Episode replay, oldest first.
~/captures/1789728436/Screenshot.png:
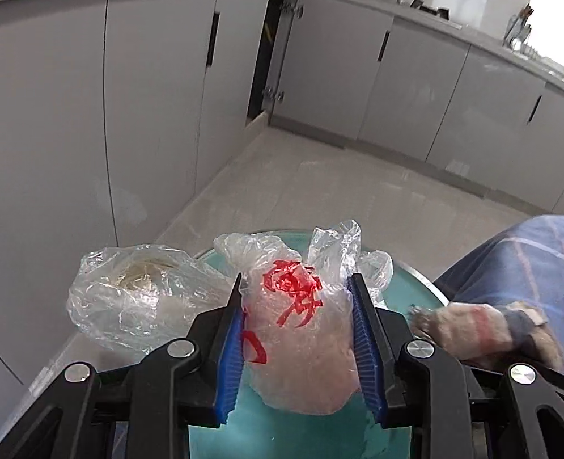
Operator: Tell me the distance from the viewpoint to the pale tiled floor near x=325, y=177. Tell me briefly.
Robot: Roughly 5.0 feet.
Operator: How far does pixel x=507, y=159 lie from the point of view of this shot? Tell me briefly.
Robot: 4.9 feet.
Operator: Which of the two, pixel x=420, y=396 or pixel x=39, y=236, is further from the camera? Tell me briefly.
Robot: Farther: pixel x=39, y=236
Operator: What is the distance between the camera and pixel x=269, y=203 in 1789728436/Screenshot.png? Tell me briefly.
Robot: 4.3 feet.
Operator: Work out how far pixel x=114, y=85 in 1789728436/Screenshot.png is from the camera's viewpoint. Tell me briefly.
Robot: It's roughly 1.8 feet from the lens.
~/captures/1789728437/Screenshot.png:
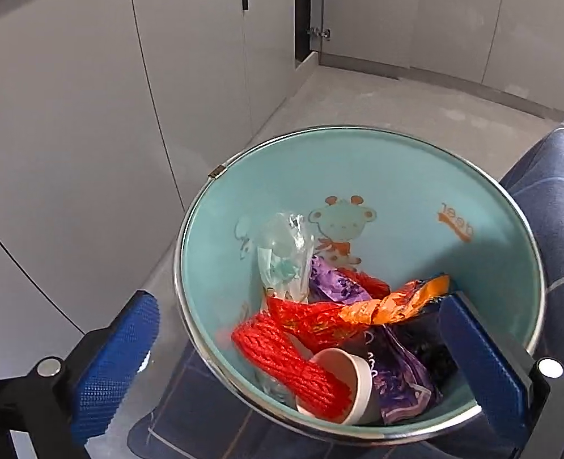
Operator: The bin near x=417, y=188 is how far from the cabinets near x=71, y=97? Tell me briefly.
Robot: Estimated: 1.6 feet.
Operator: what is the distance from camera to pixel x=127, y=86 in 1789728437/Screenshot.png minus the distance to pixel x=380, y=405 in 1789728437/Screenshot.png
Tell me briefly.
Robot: Pixel x=127, y=86 in 1789728437/Screenshot.png is 1.1 feet farther back.
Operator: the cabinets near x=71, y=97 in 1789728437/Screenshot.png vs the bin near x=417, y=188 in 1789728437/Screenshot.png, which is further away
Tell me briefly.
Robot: That would be the cabinets.
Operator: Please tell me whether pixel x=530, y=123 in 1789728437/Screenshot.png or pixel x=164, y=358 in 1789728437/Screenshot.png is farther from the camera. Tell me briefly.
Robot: That's pixel x=530, y=123 in 1789728437/Screenshot.png.
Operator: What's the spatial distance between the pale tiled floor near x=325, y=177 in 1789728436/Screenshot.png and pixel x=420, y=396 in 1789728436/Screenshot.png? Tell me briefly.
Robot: Somewhere around 4.9 feet.
